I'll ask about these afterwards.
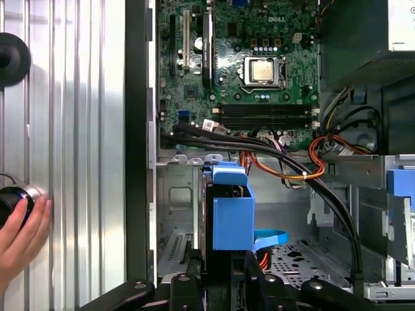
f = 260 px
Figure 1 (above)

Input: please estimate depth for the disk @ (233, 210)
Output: 12.3 cm
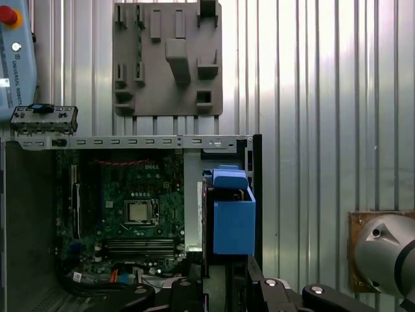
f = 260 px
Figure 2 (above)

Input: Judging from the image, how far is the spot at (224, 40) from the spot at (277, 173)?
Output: 27.9 cm
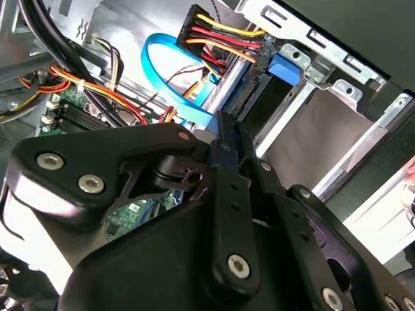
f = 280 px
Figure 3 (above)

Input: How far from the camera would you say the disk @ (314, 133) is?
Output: 24.6 cm
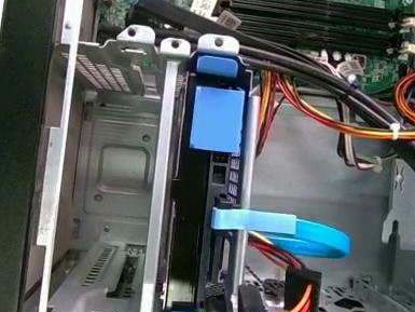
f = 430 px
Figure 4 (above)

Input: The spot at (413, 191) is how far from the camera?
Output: 28.8 cm
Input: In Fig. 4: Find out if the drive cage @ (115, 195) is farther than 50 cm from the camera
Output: no
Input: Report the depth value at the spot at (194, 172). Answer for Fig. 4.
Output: 18.0 cm
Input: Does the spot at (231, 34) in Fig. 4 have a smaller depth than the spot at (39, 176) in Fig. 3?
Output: no
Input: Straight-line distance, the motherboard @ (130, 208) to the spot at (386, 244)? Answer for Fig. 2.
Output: 45.7 cm
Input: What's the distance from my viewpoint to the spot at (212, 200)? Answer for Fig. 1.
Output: 12.9 cm
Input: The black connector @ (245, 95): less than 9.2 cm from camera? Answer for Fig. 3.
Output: no
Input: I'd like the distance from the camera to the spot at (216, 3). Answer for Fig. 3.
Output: 26.6 cm
